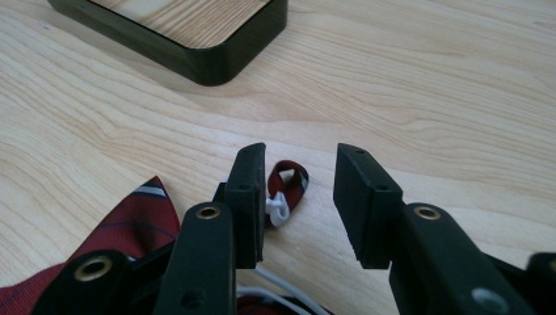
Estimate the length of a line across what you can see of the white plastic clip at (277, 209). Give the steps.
Actual size ≈ 1.2 cm
Endpoints: (272, 200), (285, 222)
Apparent size = √((285 − 272)² + (222 − 200)²) = 26 px
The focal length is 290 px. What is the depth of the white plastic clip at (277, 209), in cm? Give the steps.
Depth = focal length × actual size ÷ apparent size = 290 × 1.2 ÷ 26 = 13.4 cm
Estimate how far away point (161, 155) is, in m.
0.164
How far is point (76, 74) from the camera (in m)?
0.200
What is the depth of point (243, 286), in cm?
12.7
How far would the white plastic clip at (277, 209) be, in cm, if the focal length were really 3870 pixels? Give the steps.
Depth = focal length × actual size ÷ apparent size = 3870 × 1.2 ÷ 26 = 178.6 cm
